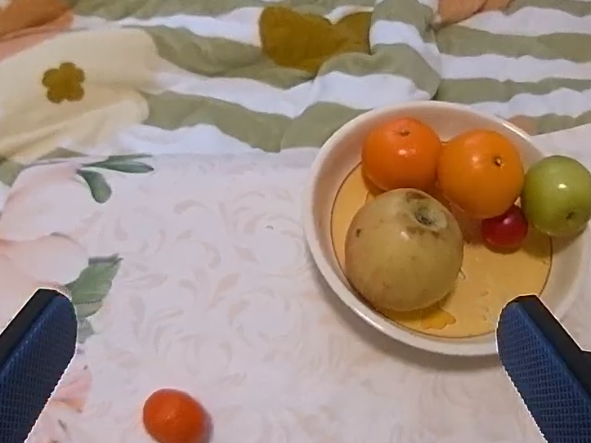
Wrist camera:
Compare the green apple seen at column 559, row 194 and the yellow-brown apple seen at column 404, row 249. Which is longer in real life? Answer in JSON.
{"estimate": "yellow-brown apple"}
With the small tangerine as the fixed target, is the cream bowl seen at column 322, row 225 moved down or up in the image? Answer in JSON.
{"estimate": "down"}
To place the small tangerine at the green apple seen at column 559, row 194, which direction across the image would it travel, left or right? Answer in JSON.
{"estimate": "right"}
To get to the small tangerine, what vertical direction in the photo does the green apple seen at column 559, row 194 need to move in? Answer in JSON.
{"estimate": "down"}
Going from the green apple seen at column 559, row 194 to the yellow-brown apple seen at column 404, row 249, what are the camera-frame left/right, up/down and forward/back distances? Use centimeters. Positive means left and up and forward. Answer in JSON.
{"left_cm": 11, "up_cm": -3, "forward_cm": -2}
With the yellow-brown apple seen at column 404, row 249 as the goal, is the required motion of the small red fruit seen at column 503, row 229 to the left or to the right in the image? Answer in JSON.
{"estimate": "left"}
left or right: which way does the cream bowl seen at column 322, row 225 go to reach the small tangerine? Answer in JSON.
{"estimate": "left"}
